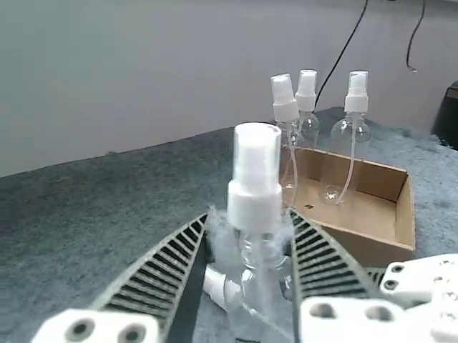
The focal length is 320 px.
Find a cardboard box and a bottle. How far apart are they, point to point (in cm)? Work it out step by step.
Cardboard box: pixel (373, 223), depth ≈ 35.7 cm
Bottle: pixel (351, 133), depth ≈ 33.2 cm
Gap across the image ≈ 10.1 cm
Depth gap = 35.7 - 33.2 = 2.5 cm
Distance = sqrt(gap across the image^2 + depth gap^2) = sqrt(10.1^2 + 2.5^2) = 10.4 cm
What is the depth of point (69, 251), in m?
0.30
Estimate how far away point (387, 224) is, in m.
0.36
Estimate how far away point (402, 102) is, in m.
0.86
